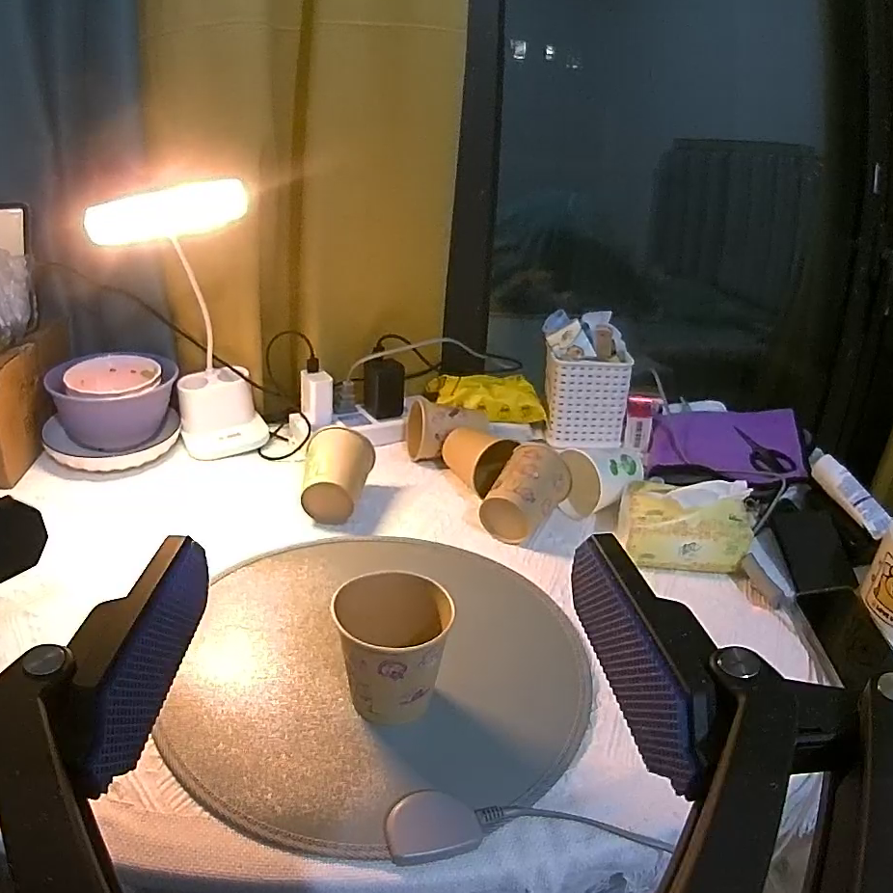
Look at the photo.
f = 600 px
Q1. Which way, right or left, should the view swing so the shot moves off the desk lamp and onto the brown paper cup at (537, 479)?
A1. Right

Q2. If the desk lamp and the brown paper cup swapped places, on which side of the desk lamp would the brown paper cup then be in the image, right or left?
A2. Left

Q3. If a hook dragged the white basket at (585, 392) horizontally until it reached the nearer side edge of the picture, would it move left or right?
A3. Right

